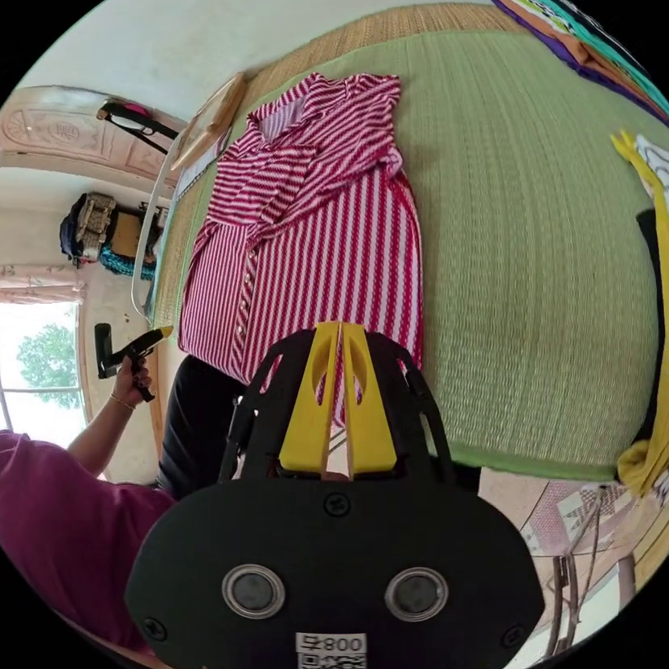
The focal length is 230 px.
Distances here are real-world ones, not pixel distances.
the point at x=461, y=330 ↔ the point at x=423, y=356 distance ... 4.9 cm
camera depth of the point at x=429, y=203 ... 22.2 cm
distance camera to the point at x=434, y=235 ... 22.0 cm
the point at x=453, y=141 distance from lens ... 19.7 cm
the point at x=331, y=167 depth value ... 28.7 cm
depth at the point at x=461, y=330 ... 20.3 cm
the point at x=423, y=356 distance from lens ... 22.4 cm
d(the point at x=331, y=167, the point at x=453, y=141) ... 18.1 cm
